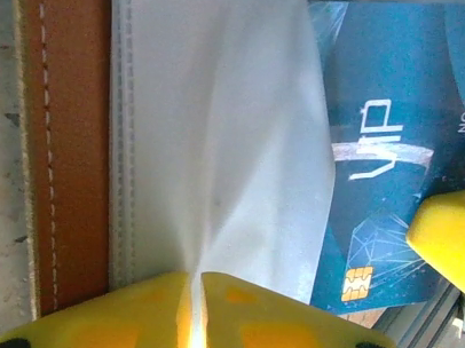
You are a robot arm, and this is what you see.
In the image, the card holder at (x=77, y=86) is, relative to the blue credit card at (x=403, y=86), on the left.
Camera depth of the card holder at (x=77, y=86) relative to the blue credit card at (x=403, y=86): closer.
